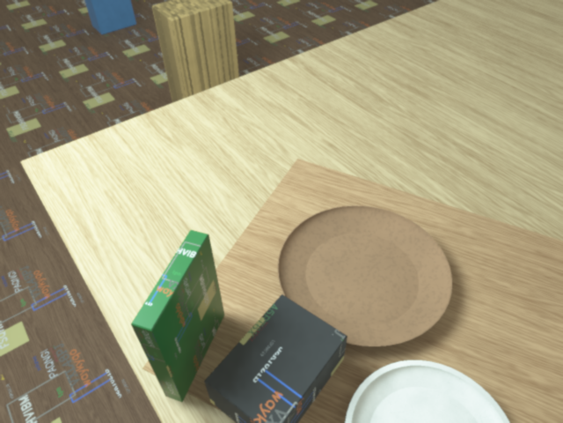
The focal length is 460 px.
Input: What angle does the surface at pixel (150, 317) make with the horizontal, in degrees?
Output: 0°
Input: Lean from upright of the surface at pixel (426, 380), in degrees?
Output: 69°
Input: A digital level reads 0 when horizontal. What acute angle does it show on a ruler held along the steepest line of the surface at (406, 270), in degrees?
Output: 0°
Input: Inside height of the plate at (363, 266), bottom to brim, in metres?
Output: 0.015 m
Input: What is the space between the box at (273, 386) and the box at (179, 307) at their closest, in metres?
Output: 0.023 m
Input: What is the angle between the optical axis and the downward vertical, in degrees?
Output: 44°
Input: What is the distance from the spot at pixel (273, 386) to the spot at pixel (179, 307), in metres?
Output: 0.098 m
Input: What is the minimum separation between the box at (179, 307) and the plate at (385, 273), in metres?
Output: 0.060 m
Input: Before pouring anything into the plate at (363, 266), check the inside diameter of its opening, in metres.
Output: 0.177 m
